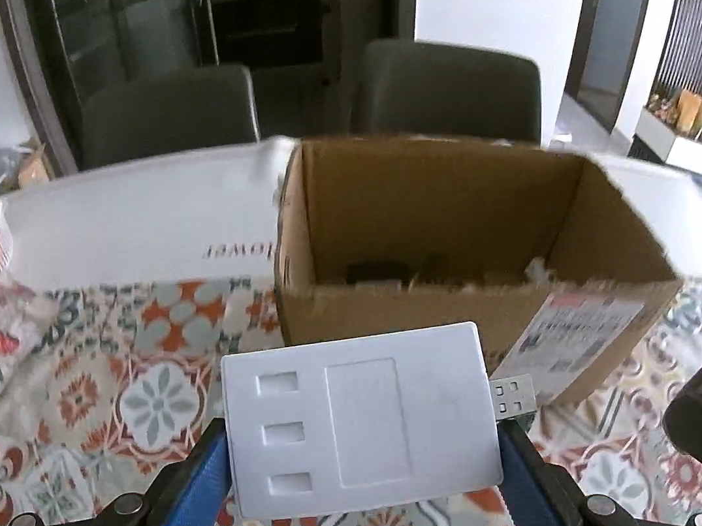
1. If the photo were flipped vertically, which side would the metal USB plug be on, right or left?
Right
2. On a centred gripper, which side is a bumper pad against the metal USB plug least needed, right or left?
Left
